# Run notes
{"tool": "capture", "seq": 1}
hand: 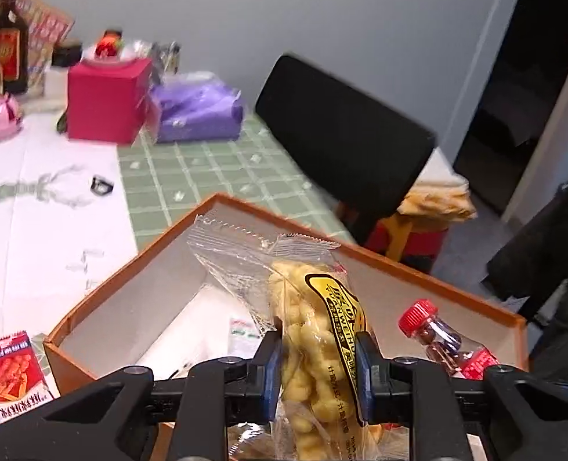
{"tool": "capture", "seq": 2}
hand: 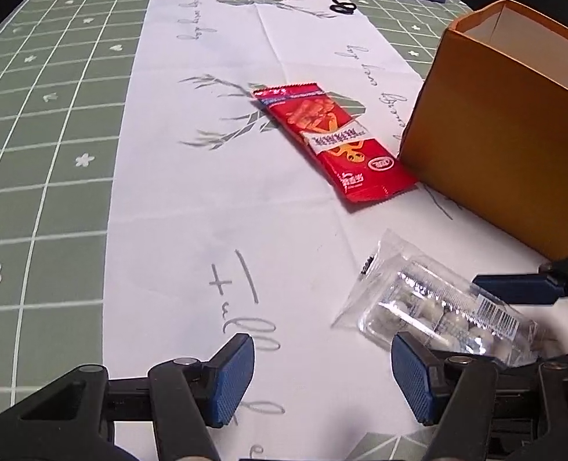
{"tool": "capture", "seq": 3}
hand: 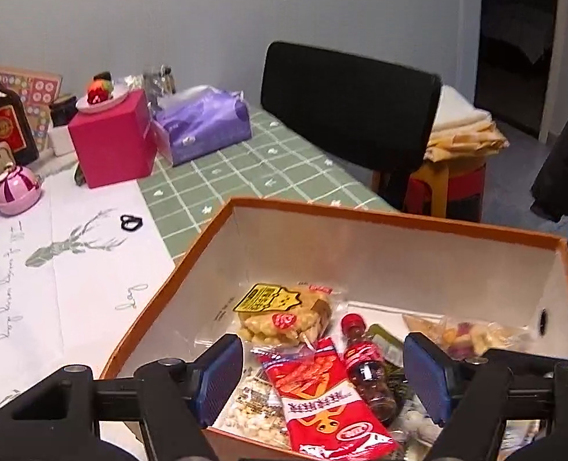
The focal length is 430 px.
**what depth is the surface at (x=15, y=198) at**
Around 631mm.

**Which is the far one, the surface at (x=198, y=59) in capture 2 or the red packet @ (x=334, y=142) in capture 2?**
The surface at (x=198, y=59) in capture 2 is further away.

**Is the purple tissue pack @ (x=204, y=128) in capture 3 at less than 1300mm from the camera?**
Yes.

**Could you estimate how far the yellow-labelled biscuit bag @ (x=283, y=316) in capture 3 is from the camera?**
Roughly 345mm.

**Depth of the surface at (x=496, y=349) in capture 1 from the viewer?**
Roughly 337mm.

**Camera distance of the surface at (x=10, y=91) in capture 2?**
Looks like 333mm.

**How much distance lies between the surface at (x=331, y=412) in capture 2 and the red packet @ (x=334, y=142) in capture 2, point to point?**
About 191mm, straight-line.

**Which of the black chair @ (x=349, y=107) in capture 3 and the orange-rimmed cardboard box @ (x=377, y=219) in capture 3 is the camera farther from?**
The black chair is the more distant one.

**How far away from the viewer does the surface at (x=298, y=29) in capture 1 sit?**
983mm.

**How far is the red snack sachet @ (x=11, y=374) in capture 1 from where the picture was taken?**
It's about 295mm away.

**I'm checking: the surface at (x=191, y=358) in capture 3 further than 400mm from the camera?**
No.

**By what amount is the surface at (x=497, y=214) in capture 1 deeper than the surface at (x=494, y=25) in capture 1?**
Looks like 1271mm.

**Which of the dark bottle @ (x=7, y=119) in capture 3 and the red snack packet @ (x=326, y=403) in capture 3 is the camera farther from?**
The dark bottle is the farther one.

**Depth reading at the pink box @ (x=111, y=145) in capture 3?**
Estimated at 642mm.

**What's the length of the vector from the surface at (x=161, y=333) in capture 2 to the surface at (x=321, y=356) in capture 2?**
Somewhere around 79mm.

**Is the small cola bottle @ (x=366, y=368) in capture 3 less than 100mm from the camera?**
No.

